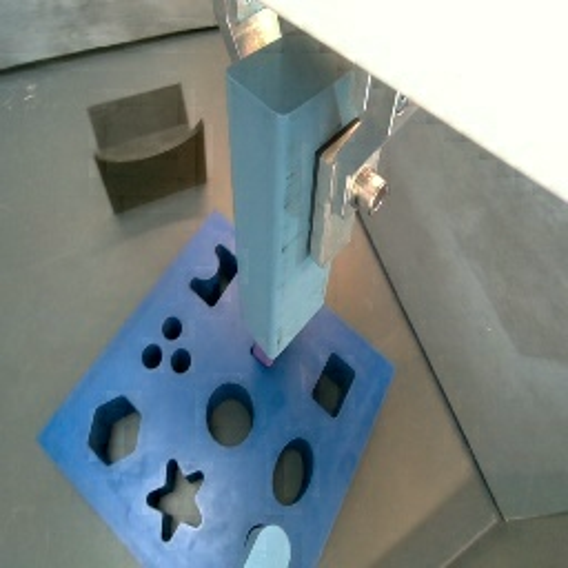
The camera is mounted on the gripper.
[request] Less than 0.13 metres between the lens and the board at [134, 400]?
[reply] No
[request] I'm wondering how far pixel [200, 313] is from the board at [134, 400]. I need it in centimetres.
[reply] Estimated: 8.3 centimetres.
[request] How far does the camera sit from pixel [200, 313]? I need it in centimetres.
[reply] Looks like 33.7 centimetres.
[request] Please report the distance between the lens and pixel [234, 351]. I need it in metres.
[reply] Around 0.328 metres.
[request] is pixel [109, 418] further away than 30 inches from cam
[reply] No
